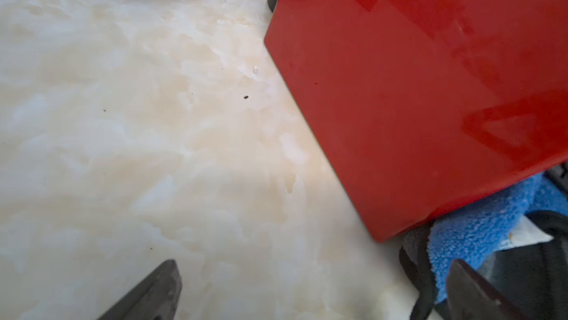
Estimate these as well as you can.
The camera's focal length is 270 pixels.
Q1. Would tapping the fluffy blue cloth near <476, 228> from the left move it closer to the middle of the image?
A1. no

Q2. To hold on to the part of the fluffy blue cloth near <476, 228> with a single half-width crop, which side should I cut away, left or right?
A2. left

